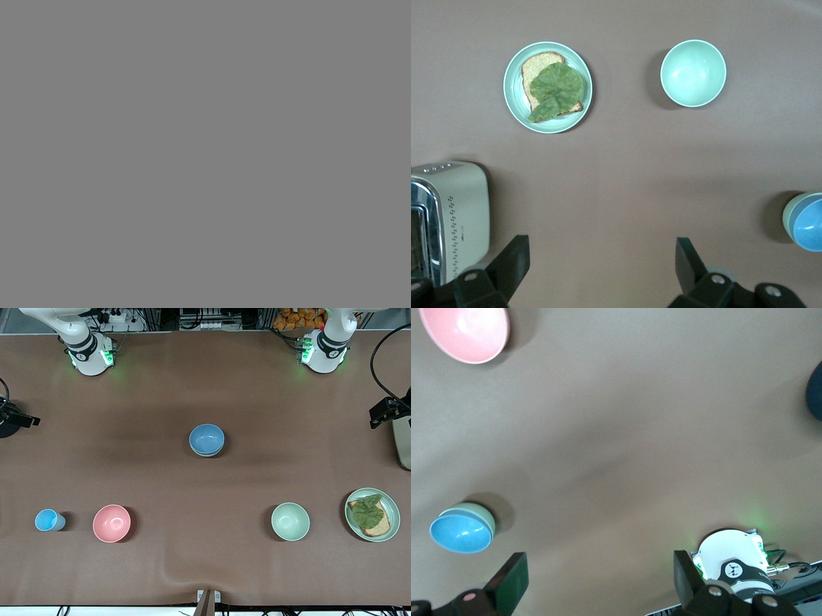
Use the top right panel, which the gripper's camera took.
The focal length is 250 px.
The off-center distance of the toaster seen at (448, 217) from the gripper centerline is 30.8 centimeters left.
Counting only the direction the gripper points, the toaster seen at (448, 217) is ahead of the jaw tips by 29.2 centimeters.
